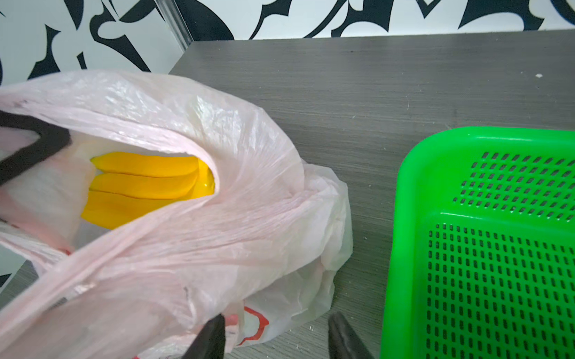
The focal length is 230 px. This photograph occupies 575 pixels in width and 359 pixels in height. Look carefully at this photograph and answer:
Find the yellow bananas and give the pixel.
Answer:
[146, 185]

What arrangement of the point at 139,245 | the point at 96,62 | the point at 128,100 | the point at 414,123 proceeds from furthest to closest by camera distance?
the point at 96,62 > the point at 414,123 > the point at 128,100 > the point at 139,245

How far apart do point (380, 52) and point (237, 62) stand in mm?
312

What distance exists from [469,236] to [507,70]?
28.4 cm

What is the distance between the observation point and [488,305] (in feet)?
0.74

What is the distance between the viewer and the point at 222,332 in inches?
3.25

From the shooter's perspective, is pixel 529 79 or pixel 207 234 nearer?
pixel 207 234

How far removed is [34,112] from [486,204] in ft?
1.28

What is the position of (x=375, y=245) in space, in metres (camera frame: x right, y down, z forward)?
(0.104, 0.074, 0.281)

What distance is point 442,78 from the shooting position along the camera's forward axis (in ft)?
1.31

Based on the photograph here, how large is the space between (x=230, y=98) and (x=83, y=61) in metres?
0.53

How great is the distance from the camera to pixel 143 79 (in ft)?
0.48

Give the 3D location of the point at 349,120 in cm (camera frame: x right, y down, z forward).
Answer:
(10.0, -9.0, 39.3)

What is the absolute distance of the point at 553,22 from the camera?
0.43 metres

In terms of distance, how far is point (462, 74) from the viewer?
1.303 feet

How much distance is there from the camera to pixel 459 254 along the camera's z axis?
0.25 meters

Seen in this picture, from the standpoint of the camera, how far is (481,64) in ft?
1.31

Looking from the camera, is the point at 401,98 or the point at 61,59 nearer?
the point at 401,98
